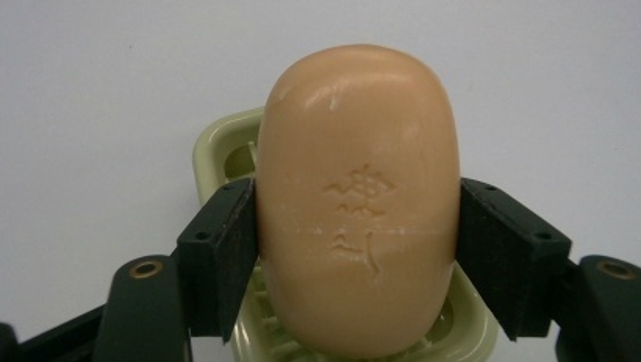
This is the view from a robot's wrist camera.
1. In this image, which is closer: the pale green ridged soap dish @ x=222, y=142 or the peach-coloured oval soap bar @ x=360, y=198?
peach-coloured oval soap bar
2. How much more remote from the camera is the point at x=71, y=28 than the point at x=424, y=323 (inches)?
5.3
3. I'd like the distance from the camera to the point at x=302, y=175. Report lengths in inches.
3.3
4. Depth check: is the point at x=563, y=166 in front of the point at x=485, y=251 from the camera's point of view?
nope
